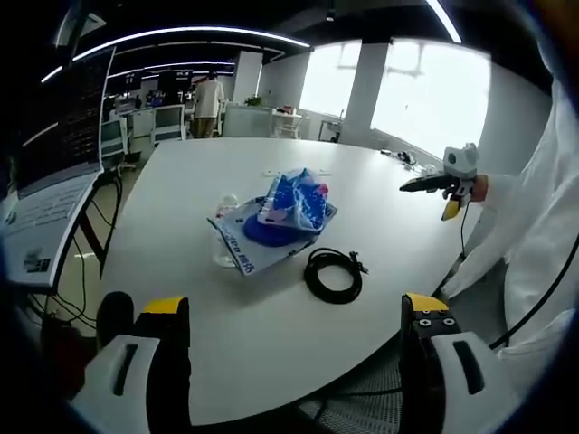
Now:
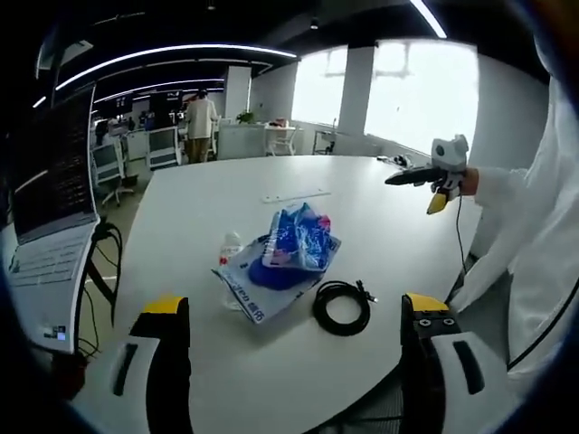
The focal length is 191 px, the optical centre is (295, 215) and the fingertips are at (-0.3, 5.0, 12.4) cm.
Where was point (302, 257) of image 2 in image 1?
[297, 215]
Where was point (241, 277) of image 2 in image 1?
[235, 229]
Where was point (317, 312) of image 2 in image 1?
[308, 278]
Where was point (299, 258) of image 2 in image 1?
[294, 215]
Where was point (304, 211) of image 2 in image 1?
[303, 177]
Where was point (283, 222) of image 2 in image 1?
[282, 186]
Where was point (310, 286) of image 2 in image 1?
[303, 246]
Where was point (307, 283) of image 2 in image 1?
[299, 243]
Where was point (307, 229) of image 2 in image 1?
[304, 194]
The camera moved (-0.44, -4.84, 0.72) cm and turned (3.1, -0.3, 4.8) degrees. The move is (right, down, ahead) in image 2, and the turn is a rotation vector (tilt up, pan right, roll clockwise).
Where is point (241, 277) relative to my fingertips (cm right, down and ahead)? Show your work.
Same point in image 1: (235, 229)
Lens distortion: too large to triangulate
Estimated depth ≈ 27.1 cm
Right of the camera ≈ -8.2 cm
Down from the camera ≈ 9.4 cm
Offset = (right, down, depth) − fingertips = (-8.2, 9.4, 27.1) − (-0.3, 5.0, 12.4) = (-7.9, 4.4, 14.7) cm
Is that point where the fingertips would close? no
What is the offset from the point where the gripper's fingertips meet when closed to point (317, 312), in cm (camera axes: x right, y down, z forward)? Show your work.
Same point in image 1: (308, 278)
Lens distortion: too large to triangulate
Estimated depth ≈ 29.3 cm
Right of the camera ≈ 3.7 cm
Down from the camera ≈ 16.5 cm
Offset = (right, down, depth) − fingertips = (3.7, 16.5, 29.3) − (-0.3, 5.0, 12.4) = (4.0, 11.5, 16.9) cm
Is that point where the fingertips would close? no
